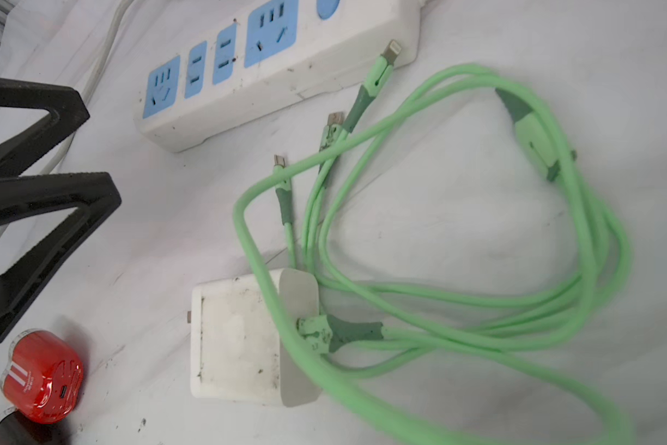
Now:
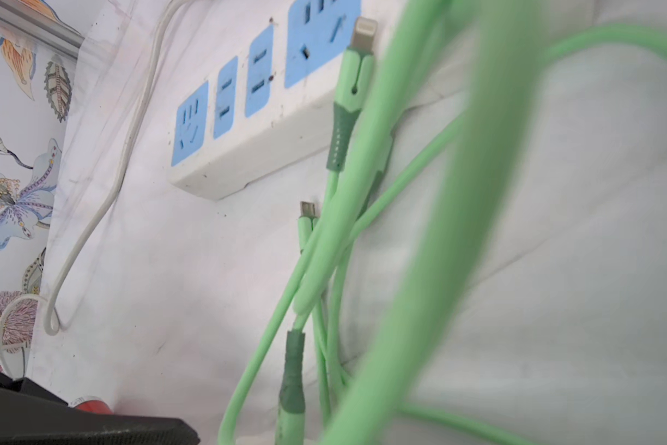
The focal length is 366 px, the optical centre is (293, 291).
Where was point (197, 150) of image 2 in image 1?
[169, 106]
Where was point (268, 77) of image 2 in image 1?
[232, 59]
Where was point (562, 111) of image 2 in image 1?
[400, 99]
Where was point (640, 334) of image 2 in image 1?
[427, 207]
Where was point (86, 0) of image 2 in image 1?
out of view
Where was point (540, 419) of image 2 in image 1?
[385, 258]
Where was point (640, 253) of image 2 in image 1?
[428, 169]
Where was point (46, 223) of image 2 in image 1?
out of view
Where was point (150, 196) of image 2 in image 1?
[105, 154]
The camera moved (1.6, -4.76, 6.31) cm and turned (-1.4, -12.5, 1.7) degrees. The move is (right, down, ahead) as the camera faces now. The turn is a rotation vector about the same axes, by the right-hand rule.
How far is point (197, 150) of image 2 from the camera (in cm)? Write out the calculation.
In image 1: (169, 106)
Lens distortion: small, but non-square pixels can throw off triangulation
Depth ≈ 17.6 cm
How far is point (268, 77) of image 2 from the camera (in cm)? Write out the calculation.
In image 1: (232, 59)
Lens distortion: small, but non-square pixels can throw off triangulation
Depth ≈ 14.3 cm
